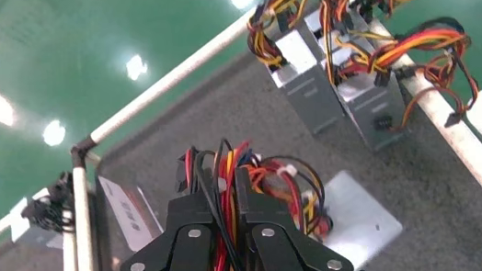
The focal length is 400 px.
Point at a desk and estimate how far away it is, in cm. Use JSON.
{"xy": [470, 246], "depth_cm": 51.1}
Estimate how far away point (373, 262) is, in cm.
57.3
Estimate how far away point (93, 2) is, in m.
1.988
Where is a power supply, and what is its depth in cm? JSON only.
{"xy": [361, 217], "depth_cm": 60.8}
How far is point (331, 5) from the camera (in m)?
0.497
